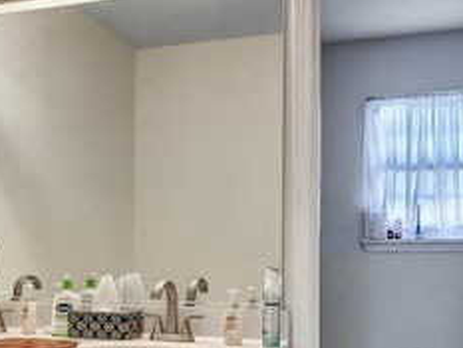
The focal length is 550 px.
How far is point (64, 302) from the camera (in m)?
2.088
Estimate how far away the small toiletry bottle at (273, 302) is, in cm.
184.7
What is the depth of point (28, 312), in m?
2.172
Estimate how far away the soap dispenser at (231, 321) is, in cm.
189.9
